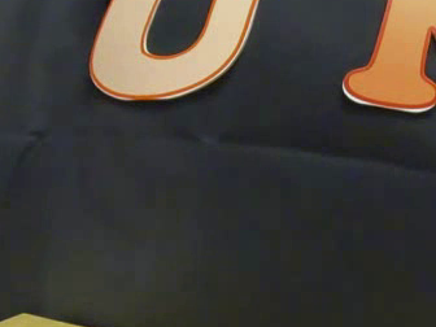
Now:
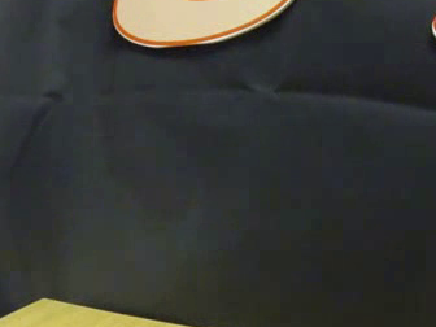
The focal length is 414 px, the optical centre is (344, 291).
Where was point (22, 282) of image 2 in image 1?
[6, 297]
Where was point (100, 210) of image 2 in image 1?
[75, 238]
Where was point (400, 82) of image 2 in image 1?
[315, 134]
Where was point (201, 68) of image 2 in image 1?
[159, 119]
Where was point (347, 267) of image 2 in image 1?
[273, 289]
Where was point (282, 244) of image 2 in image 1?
[220, 269]
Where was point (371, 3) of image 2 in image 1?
[295, 66]
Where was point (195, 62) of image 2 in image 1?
[154, 114]
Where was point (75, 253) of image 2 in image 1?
[53, 274]
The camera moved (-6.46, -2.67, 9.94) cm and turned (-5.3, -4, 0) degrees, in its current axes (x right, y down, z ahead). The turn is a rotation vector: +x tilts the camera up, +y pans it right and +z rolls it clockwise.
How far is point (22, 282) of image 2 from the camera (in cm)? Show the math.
In image 1: (6, 297)
Lens distortion: too large to triangulate
Estimated depth ~ 54.5 cm
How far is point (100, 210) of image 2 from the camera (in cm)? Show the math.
In image 1: (75, 238)
Lens distortion: too large to triangulate
Estimated depth ~ 49.2 cm
